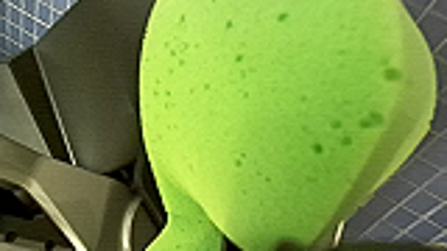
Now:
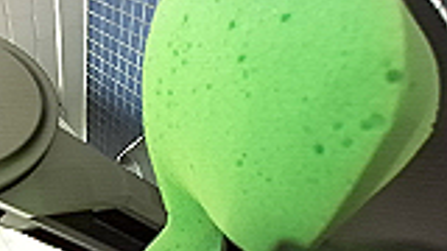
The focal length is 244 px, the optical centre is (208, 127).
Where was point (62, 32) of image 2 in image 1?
out of view
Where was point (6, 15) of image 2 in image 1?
out of view
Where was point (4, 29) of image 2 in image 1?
out of view
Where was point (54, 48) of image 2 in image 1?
out of view
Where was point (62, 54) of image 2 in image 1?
out of view
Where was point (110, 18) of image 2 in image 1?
out of view
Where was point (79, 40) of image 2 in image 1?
out of view
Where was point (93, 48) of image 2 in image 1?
out of view
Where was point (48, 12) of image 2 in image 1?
out of view
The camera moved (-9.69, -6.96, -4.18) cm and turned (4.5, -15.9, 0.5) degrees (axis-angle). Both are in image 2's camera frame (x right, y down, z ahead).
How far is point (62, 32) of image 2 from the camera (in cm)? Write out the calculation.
Match in image 1: out of view, so can't triangulate
Estimated depth ≈ 91.4 cm
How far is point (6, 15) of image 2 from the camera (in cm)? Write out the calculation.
Match in image 1: out of view, so can't triangulate
Estimated depth ≈ 77.5 cm
